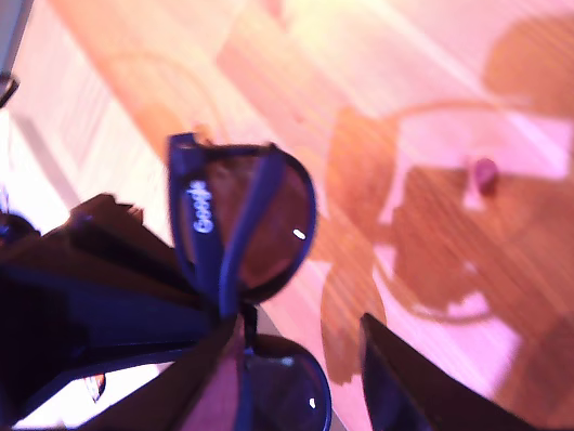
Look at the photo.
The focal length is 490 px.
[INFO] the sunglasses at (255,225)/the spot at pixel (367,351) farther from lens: The sunglasses at (255,225)
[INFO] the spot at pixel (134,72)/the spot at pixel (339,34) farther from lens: The spot at pixel (134,72)
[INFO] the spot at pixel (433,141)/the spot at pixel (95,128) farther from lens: The spot at pixel (95,128)
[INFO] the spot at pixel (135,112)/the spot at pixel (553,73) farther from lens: The spot at pixel (135,112)
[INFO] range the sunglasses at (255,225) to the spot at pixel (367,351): 5.3 centimetres
